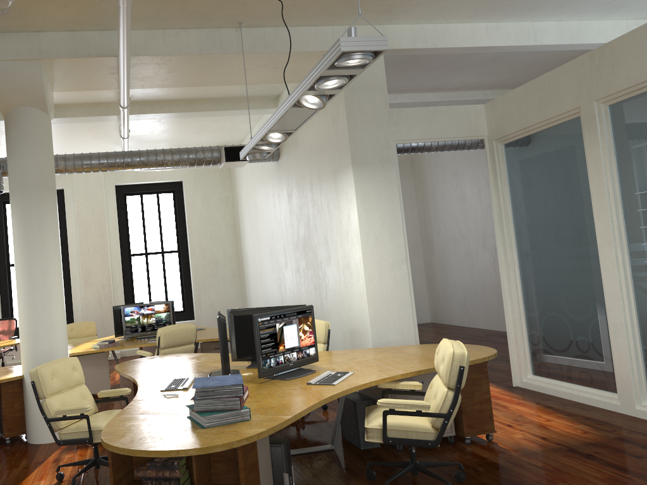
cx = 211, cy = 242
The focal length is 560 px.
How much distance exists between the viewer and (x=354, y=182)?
650 centimetres

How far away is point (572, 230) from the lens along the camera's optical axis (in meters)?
5.75

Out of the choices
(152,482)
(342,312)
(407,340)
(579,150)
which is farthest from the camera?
(342,312)

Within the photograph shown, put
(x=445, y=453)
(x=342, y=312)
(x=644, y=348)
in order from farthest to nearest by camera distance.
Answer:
(x=342, y=312) > (x=644, y=348) > (x=445, y=453)

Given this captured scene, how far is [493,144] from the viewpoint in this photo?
22.1 feet

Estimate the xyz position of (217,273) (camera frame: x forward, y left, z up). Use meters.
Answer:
(13.17, -0.14, -0.72)

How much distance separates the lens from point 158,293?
20746 mm

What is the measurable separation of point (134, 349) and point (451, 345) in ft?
31.6

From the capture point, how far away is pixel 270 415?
347cm

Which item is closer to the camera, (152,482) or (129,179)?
(152,482)

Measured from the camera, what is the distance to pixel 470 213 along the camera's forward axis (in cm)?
1198

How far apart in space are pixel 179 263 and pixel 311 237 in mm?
5731

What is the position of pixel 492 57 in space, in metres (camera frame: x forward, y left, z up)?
(8.21, -4.11, 2.71)

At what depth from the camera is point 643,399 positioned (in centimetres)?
507

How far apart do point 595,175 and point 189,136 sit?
7230 mm

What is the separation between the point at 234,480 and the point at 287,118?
285 cm

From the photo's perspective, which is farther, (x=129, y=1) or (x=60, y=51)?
(x=60, y=51)

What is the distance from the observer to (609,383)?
5458 millimetres

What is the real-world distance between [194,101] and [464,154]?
6465 mm

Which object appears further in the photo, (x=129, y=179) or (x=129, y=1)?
(x=129, y=179)

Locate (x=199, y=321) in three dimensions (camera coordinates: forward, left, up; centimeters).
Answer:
(1303, 28, -184)

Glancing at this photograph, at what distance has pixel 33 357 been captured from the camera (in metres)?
6.10

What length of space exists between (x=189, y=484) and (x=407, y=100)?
814 centimetres
